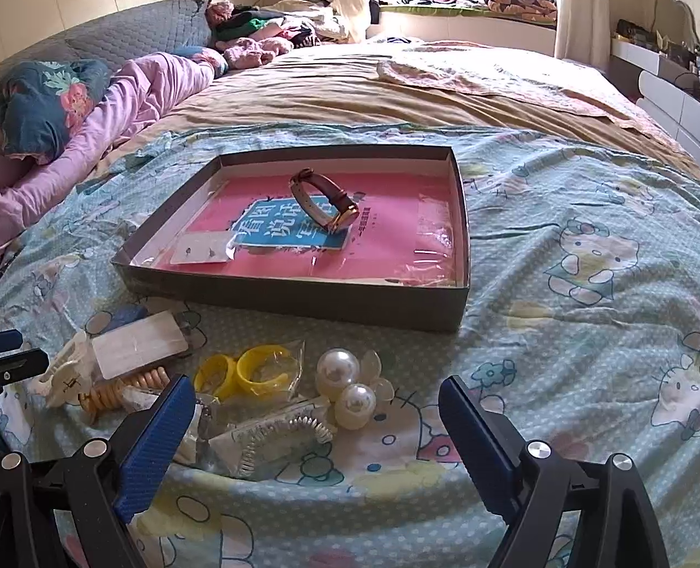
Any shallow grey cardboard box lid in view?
Yep.
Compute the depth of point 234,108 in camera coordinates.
Roughly 0.728 m from the viewpoint.
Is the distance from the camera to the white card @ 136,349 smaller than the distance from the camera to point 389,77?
Yep.
